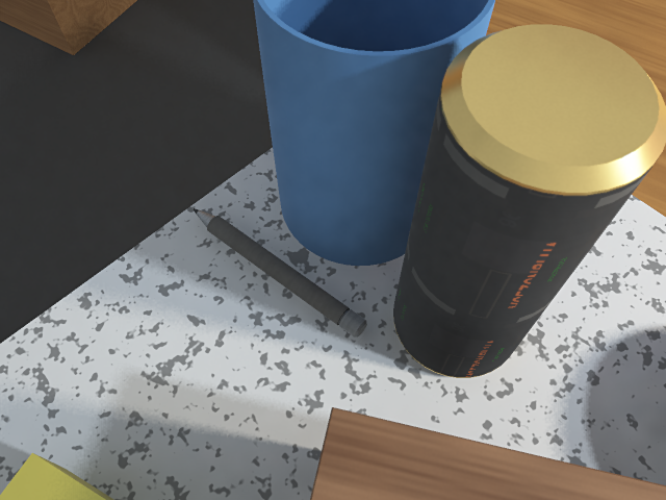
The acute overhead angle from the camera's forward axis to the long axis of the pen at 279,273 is 52 degrees.
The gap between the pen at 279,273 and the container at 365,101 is 1.3 centimeters.
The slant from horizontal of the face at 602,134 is 0 degrees.
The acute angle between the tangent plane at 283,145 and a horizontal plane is 90 degrees.
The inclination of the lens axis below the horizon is 60 degrees.
